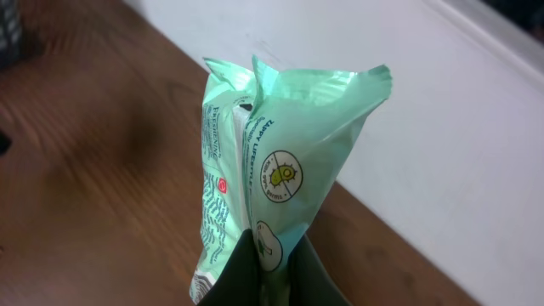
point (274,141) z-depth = 2.9 in.
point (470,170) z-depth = 17.1 in.
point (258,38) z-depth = 20.3 in.
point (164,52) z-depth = 24.5 in.
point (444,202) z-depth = 19.3 in.
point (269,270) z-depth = 3.0 in.
